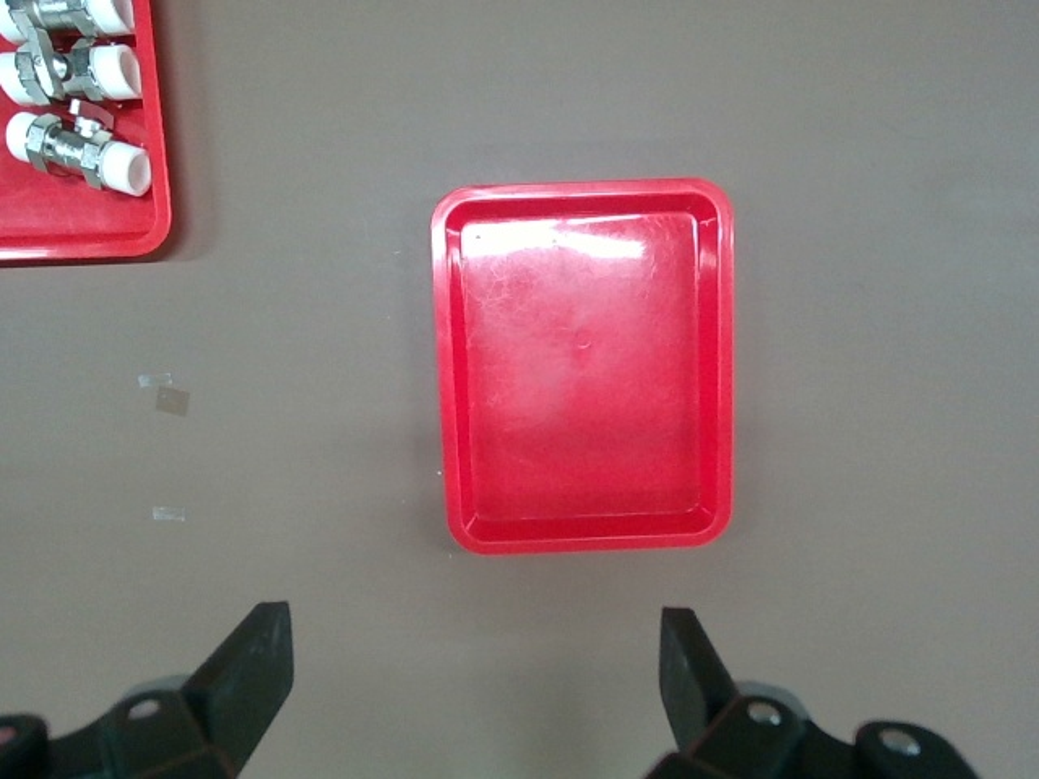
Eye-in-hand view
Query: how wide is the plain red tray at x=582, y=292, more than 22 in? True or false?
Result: false
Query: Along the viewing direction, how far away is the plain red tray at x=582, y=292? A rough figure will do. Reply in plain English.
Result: Relative to the camera, the plain red tray at x=582, y=292 sits at a depth of 23 in.
